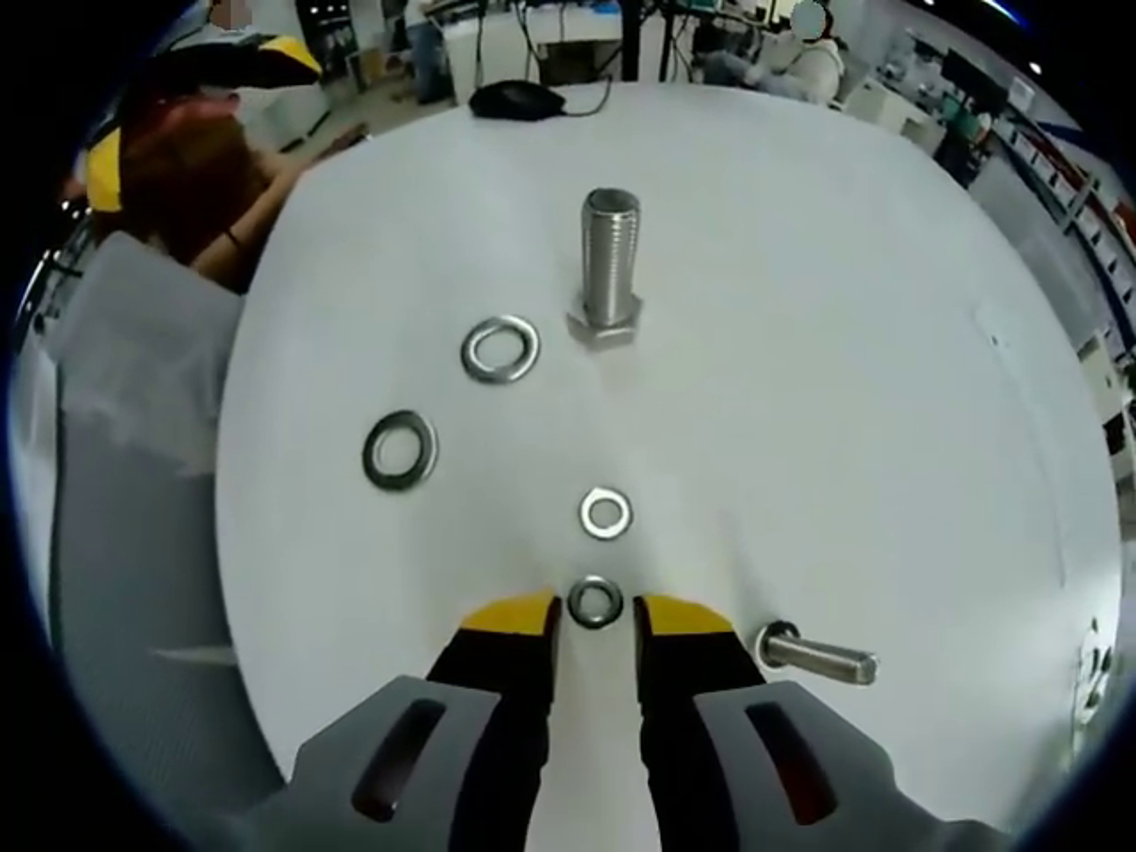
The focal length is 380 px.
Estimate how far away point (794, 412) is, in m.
0.148
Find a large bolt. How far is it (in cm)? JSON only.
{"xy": [607, 258], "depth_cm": 12.0}
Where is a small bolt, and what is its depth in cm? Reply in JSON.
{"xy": [817, 659], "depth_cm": 7.8}
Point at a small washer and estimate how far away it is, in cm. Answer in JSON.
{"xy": [604, 512], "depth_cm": 13.5}
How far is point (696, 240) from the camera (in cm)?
18.9
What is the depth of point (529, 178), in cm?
21.8
